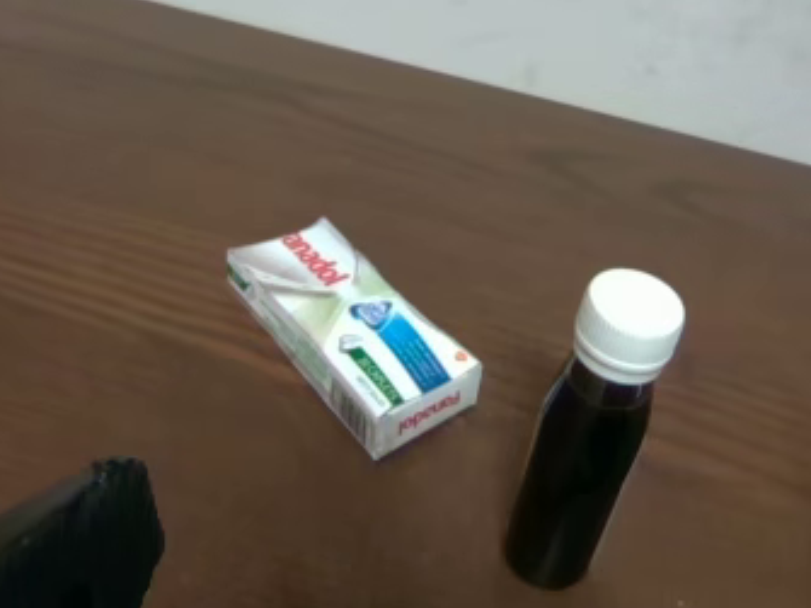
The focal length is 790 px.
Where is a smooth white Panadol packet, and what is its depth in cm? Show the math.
Position in the image: (390, 371)
Edge pixels: (301, 371), (393, 289)
Apparent span = sqrt((393 - 301)**2 + (371 - 289)**2) = 123 px
Actual span ~ 4.9 cm
Distance = focal length * actual span / apparent span = 790 * 4.9 / 123 = 31.5 cm
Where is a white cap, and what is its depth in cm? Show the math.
Position in the image: (633, 306)
Edge pixels: (611, 378), (646, 274)
Apparent span = sqrt((646 - 611)**2 + (378 - 274)**2) = 110 px
Actual span ~ 3.2 cm
Distance = focal length * actual span / apparent span = 790 * 3.2 / 110 = 23.0 cm
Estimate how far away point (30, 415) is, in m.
0.285
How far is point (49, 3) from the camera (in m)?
0.591
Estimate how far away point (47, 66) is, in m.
0.508
